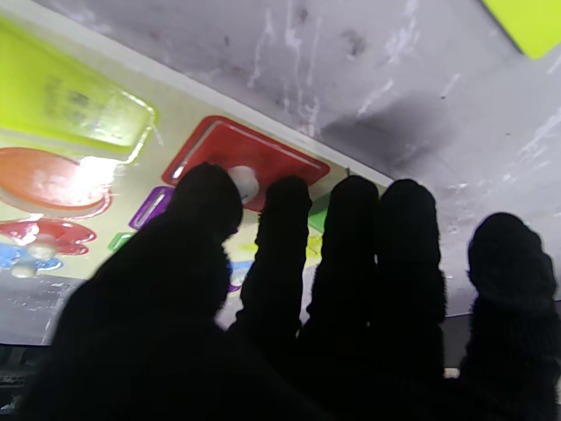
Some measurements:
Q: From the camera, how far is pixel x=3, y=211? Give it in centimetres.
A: ~15.7 centimetres
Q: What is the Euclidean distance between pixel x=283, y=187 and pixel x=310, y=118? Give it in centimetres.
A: ~2.9 centimetres
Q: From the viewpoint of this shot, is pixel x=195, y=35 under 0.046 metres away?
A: No
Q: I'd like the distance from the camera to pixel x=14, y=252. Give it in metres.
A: ~0.200 metres
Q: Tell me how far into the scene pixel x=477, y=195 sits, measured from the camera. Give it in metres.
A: ~0.145 metres
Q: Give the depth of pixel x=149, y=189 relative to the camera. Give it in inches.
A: ~5.4 inches
